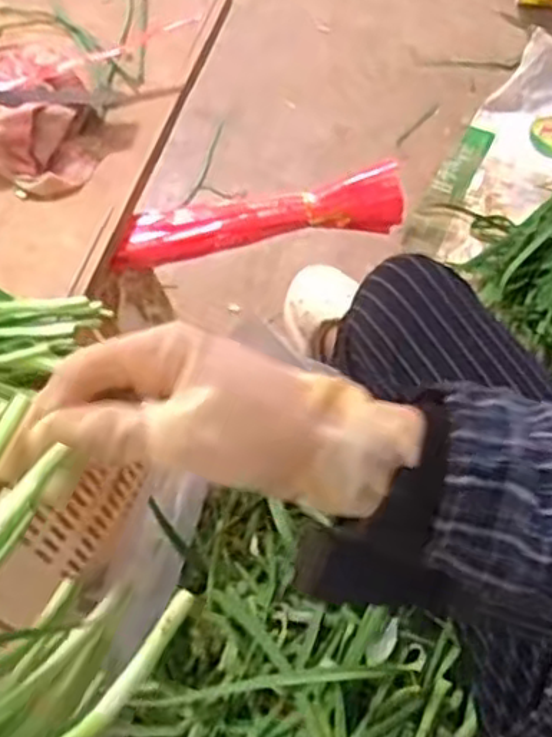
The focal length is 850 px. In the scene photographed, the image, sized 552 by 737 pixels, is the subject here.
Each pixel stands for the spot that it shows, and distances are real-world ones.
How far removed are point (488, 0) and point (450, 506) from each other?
4.305ft

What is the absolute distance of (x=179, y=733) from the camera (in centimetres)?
66.9

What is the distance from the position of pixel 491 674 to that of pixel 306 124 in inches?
37.96

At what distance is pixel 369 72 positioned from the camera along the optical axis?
135.6 cm

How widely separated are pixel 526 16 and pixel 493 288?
611 millimetres

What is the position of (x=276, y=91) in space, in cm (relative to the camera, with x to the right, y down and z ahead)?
(0.2, -43.4, 131.0)

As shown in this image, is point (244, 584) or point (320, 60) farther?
point (320, 60)

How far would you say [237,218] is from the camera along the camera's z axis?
2.328 feet

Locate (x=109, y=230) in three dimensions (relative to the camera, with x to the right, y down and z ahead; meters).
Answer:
(-0.137, -0.117, 0.724)

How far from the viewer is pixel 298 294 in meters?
1.058

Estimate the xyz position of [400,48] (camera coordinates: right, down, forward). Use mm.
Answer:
(209, -536, 1375)

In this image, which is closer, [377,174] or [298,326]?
[377,174]

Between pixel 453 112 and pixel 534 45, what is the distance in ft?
0.561

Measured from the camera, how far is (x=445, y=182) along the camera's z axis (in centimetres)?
118.9

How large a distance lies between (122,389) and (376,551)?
0.136m

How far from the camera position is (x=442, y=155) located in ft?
4.101

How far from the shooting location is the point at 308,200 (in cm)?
71.5

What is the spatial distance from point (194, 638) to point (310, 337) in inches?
15.38

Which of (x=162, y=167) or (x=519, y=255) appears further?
(x=162, y=167)

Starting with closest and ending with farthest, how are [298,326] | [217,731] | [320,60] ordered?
[217,731], [298,326], [320,60]

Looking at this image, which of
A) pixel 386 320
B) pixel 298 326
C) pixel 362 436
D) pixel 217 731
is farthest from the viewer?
pixel 298 326

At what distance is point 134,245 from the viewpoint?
720 mm

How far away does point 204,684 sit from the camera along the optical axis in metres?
0.694
